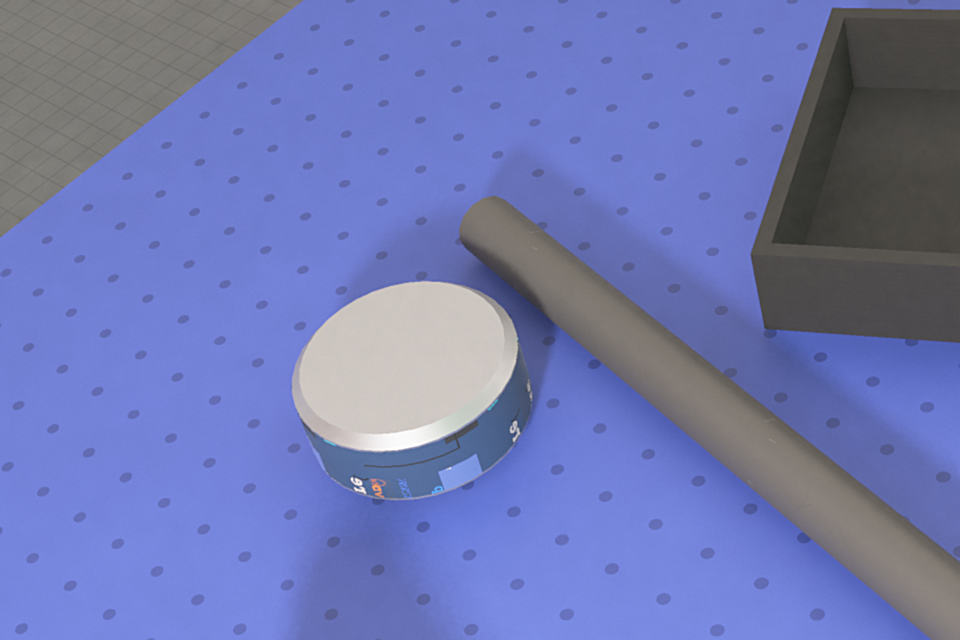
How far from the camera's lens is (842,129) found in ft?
2.95

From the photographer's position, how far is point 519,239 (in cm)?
86.2

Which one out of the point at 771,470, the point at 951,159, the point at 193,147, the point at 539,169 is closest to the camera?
the point at 771,470

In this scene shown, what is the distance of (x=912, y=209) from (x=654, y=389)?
0.14 m

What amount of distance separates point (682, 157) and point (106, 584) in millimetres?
289

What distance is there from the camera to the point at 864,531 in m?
0.72

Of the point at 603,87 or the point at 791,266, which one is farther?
the point at 603,87

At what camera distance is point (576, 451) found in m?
0.81

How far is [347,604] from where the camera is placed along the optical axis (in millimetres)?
784

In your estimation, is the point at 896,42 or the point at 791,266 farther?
the point at 896,42

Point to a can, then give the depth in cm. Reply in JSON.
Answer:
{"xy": [413, 390], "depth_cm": 80.2}

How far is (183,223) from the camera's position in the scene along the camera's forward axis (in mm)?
956

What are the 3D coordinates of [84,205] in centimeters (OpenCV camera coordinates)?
(-17.3, -5.0, 98.0)

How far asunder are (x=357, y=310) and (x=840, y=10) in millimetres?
232

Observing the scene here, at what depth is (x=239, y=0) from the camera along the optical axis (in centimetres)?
262.8

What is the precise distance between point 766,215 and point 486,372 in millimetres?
119

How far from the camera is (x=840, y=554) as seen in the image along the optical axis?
0.73 meters

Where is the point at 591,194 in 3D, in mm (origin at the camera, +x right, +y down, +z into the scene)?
(45, -51, 910)
